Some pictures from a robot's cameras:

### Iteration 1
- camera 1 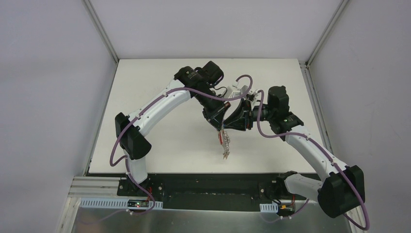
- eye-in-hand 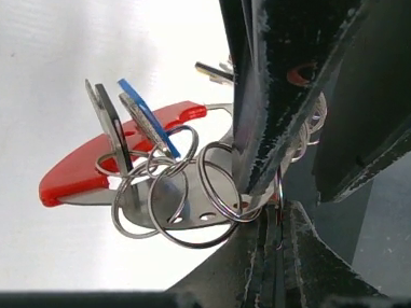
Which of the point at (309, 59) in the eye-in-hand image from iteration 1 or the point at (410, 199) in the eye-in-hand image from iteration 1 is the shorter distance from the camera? the point at (309, 59) in the eye-in-hand image from iteration 1

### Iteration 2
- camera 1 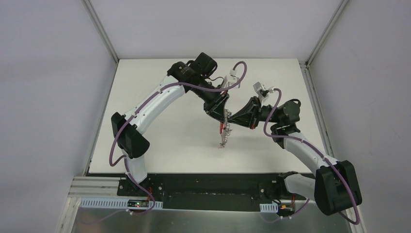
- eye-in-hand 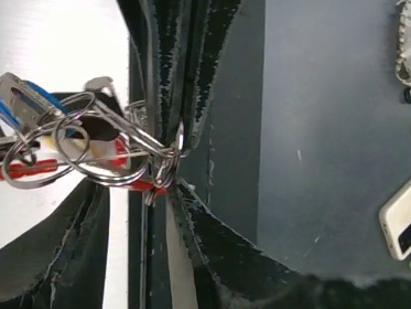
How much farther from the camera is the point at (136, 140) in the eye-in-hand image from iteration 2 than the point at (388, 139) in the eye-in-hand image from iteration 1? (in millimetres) 38 mm
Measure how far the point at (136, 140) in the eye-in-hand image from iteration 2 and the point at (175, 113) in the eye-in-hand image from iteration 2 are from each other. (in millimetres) about 13 mm
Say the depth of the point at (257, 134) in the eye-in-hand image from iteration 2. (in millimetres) about 516 mm
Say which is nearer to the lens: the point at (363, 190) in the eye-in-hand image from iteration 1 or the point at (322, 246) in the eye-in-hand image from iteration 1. the point at (322, 246) in the eye-in-hand image from iteration 1
